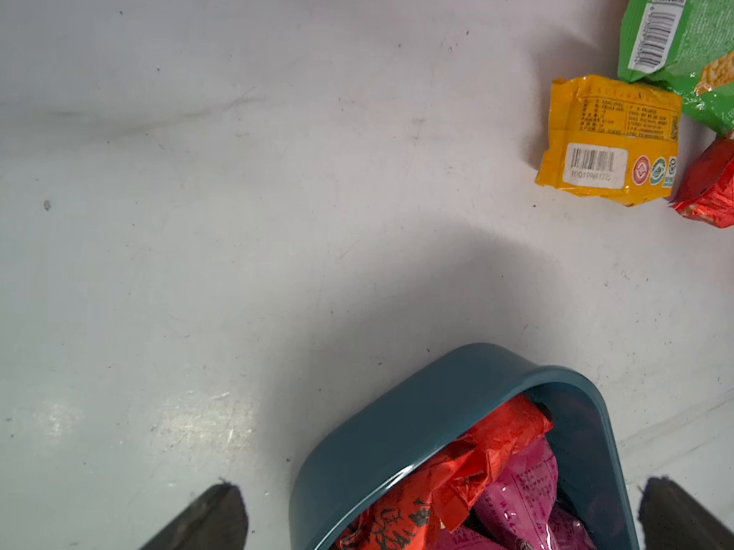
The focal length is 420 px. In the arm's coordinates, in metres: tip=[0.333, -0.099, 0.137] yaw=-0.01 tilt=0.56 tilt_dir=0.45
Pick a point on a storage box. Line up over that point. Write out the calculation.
Storage box: pixel (392, 429)
Spot straight below the gripper: (296, 320)
Offset right in the image ≈ 0.029 m
Offset up in the image ≈ -0.040 m
Image right, in the arm's axes = (cos(yaw), sin(yaw)) = (cos(-0.01), sin(-0.01)) = (1.000, -0.010)
Image up, in the arm's axes = (-sin(yaw), cos(yaw)) = (0.010, 1.000)
Move = offset right × image right + offset up × image up = 0.029 × (1.000, -0.010) + (-0.040) × (0.010, 1.000) = (0.029, -0.040) m
Target = tip + move = (0.333, -0.099) + (0.029, -0.040) = (0.362, -0.139) m
Distance to move = √(0.029² + (-0.040)²) = 0.049 m
Lined up to begin with (within 0.02 m)? 0.049 ≥ 0.02, so no
